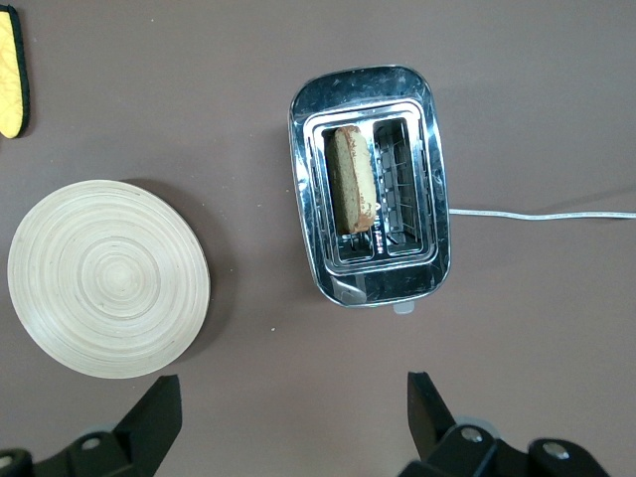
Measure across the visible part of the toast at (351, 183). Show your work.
Actual size ≈ 10.5 cm
Opposite edges: (343, 126), (359, 232)
Size in pixels = √((359 - 343)² + (232 - 126)²) = 107 px
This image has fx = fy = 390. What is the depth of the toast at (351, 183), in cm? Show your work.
Distance = focal length × actual size / size in pixels = 390 × 10.5 / 107 = 38.3 cm
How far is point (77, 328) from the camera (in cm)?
59.2
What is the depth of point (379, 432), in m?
0.62
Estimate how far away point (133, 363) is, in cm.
58.6
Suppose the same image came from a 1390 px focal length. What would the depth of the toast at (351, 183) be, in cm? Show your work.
Distance = focal length × actual size / size in pixels = 1390 × 10.5 / 107 = 136.4 cm
